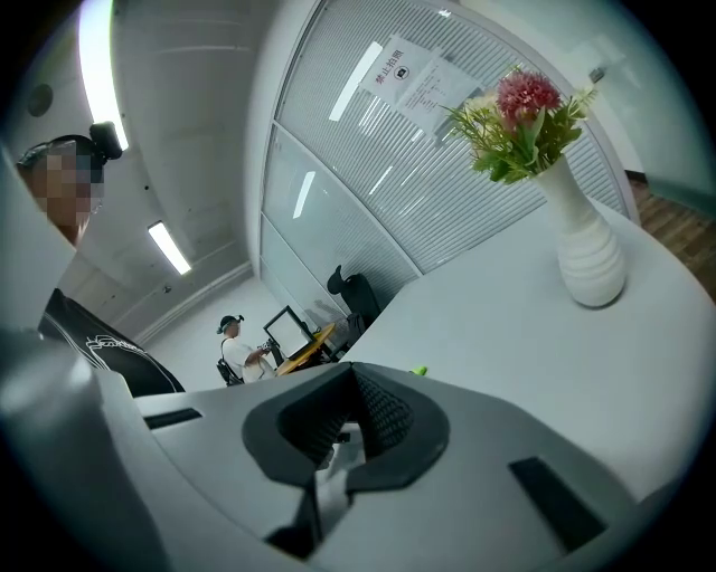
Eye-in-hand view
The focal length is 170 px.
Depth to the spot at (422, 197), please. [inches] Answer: About 30.7 inches from the camera.
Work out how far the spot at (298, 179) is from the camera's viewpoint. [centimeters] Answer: The camera is 126.7 centimeters from the spot at (298, 179).
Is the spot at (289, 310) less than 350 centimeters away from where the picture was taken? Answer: Yep
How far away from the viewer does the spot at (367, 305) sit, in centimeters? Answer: That's 125.7 centimeters.
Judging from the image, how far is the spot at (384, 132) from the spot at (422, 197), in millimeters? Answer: roughly 395 millimeters
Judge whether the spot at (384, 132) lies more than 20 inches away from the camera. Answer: Yep
